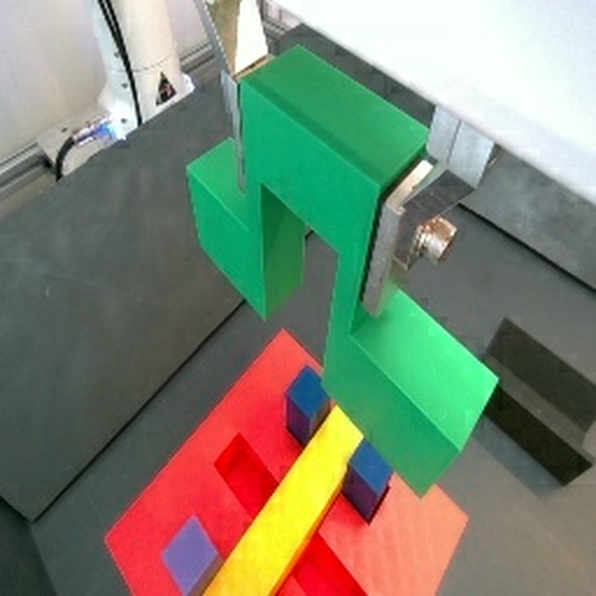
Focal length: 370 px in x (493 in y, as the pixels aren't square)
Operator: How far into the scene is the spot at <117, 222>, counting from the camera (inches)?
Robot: 16.2 inches or so.
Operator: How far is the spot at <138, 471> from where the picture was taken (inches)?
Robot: 15.7 inches or so.
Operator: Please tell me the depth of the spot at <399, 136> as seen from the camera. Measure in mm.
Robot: I'd estimate 123 millimetres.
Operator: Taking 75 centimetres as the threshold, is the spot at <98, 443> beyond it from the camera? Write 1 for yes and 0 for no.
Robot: 0
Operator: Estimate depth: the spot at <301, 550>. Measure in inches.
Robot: The spot at <301, 550> sits about 12.3 inches away.
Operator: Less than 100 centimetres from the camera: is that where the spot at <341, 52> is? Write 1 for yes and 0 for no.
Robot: 1
